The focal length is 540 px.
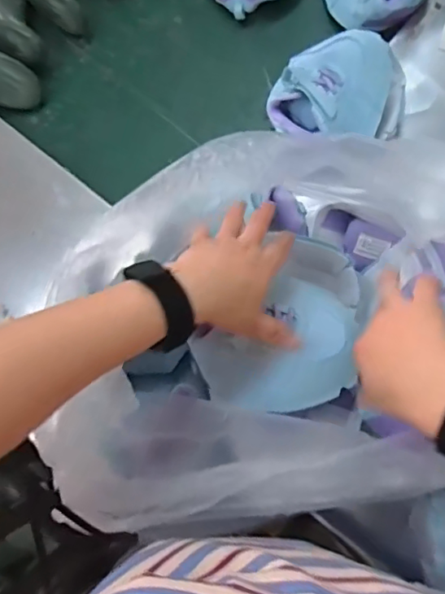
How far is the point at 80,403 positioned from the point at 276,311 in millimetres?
184

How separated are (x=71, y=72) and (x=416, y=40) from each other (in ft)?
1.525

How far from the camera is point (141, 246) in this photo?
458 mm

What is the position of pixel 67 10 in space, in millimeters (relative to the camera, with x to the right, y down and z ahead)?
(-206, -383, 698)

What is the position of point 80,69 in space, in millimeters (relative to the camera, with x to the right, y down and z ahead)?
(-193, -309, 718)

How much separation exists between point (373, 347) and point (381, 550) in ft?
0.803

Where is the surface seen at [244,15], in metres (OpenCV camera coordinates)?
(0.029, -0.382, 0.695)

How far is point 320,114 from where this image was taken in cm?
58.0

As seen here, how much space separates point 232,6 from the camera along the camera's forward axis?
2.264 feet

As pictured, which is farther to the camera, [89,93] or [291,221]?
[89,93]

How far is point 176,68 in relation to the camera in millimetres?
707

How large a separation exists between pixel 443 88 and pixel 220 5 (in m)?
0.327

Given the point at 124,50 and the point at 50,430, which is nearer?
the point at 50,430

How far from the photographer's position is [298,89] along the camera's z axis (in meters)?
0.585

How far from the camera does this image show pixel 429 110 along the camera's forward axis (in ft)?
2.116

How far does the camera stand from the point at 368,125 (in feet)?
1.971

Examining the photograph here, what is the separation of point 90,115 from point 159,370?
370 millimetres

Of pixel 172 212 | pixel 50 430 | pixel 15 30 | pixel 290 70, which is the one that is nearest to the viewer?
pixel 50 430

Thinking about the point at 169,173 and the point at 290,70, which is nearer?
the point at 169,173

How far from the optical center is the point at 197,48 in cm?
71.0

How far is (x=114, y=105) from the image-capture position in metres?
0.710

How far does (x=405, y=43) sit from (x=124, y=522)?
0.639 meters

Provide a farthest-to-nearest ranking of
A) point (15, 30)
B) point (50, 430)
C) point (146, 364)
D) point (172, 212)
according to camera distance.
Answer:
point (15, 30), point (146, 364), point (172, 212), point (50, 430)
